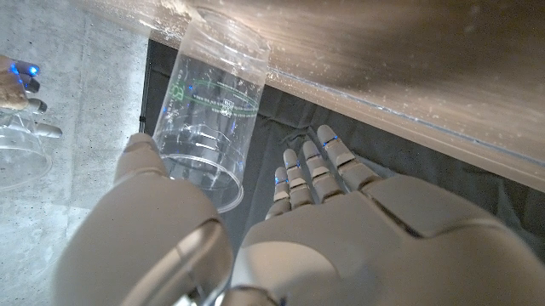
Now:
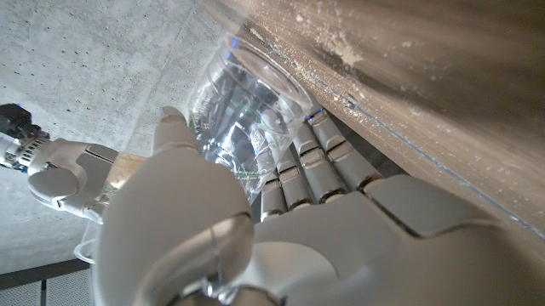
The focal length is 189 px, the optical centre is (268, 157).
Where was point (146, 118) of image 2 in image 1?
[81, 155]
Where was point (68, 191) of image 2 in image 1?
out of view
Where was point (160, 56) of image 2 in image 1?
[70, 83]
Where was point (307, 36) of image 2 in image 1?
[158, 5]
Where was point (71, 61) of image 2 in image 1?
out of view
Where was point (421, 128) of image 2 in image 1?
[282, 59]
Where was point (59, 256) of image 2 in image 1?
out of view
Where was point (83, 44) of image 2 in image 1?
out of view
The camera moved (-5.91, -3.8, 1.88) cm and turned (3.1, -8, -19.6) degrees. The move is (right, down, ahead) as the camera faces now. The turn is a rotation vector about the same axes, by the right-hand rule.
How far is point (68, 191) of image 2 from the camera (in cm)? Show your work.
Same point in image 1: out of view, so can't triangulate
Depth ≈ 23.2 cm
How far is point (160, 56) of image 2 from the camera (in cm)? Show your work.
Same point in image 1: (70, 83)
Lens distortion: small, but non-square pixels can throw off triangulation
Depth ≈ 81.2 cm
